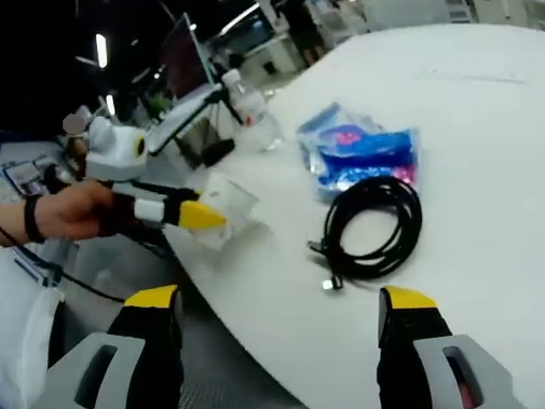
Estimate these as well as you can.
- I'd like the distance from the camera to the flat wrapper at <359, 151>.
(a) 15.1 centimetres (b) 25.6 centimetres (c) 8.9 centimetres
- (b) 25.6 centimetres
- How distant is pixel <246, 5> from the cup at <223, 207>?
(a) 504.8 centimetres (b) 276.7 centimetres
- (a) 504.8 centimetres
- Depth reading at the cup at <223, 207>?
(a) 111.7 centimetres (b) 52.4 centimetres (c) 24.6 centimetres (d) 11.5 centimetres
- (c) 24.6 centimetres
- 20 centimetres — is pixel <290, 128> closer than that to the camera?
(a) No (b) Yes
- (a) No
